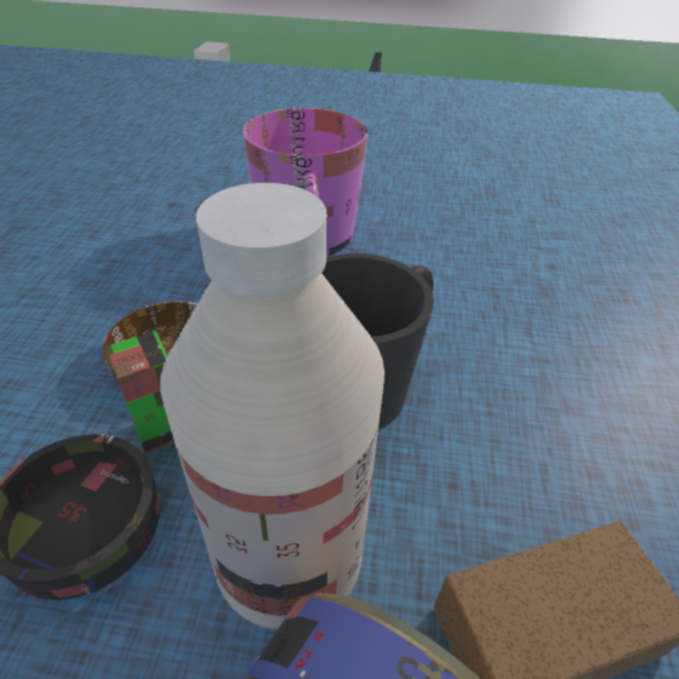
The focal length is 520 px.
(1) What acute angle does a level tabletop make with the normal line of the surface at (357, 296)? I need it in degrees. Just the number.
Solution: 5
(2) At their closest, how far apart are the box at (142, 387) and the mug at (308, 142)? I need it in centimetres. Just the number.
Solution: 13.3
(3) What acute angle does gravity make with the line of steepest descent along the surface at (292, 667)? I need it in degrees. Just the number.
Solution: 52
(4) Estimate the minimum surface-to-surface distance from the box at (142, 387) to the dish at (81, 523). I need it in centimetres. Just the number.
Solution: 0.8
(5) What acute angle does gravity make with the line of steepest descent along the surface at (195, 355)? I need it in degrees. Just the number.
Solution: 30
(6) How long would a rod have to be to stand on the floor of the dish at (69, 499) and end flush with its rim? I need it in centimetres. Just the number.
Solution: 1.6
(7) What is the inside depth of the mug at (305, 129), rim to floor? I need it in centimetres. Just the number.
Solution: 7.8
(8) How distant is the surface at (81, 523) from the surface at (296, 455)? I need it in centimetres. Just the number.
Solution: 15.8
